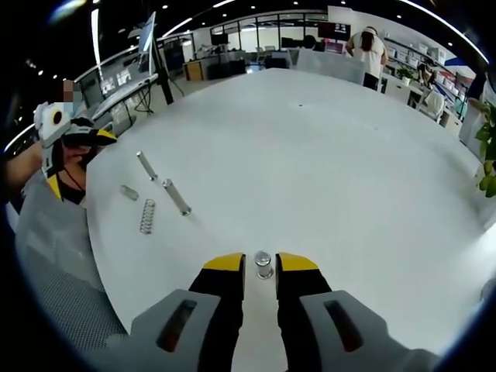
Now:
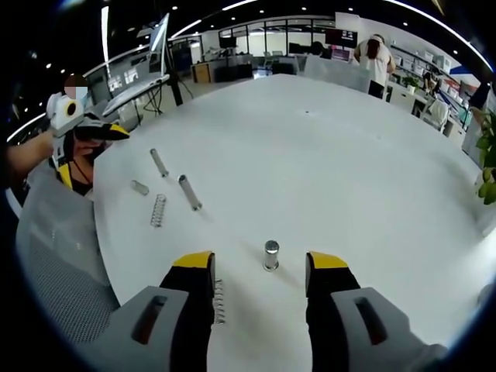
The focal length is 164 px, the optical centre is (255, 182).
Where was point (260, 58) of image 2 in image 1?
[253, 54]
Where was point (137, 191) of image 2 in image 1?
[127, 196]
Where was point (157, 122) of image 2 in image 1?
[148, 122]
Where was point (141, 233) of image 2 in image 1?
[132, 240]
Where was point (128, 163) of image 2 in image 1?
[119, 167]
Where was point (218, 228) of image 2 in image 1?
[209, 233]
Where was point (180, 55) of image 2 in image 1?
[171, 54]
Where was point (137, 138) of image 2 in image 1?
[128, 140]
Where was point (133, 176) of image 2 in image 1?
[124, 180]
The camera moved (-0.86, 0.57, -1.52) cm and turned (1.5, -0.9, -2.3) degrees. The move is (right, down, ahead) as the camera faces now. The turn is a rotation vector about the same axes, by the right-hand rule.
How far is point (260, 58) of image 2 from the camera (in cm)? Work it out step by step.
In image 1: (253, 54)
Lens distortion: too large to triangulate
Depth by eye ≈ 444.1 cm
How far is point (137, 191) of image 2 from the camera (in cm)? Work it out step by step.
In image 1: (127, 196)
Lens distortion: too large to triangulate
Depth by eye ≈ 25.5 cm
